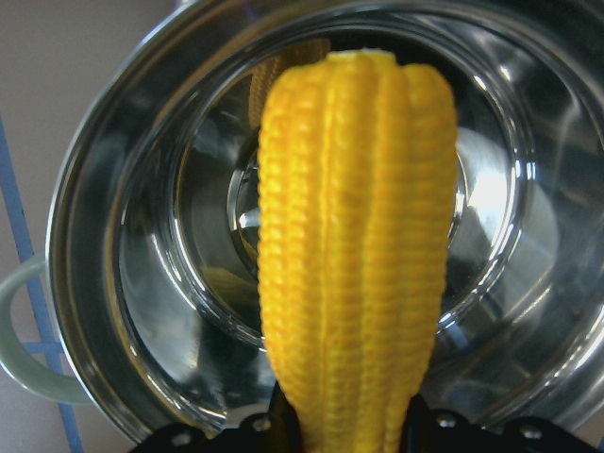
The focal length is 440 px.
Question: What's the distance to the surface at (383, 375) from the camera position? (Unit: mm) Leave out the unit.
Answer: 108

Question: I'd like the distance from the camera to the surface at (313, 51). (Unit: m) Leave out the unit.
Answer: 0.164

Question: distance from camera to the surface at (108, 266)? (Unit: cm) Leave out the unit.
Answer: 15.4

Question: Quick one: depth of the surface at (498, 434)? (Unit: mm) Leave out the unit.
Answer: 112

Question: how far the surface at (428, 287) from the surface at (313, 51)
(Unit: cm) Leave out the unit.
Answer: 10.3

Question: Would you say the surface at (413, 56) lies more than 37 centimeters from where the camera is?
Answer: nope

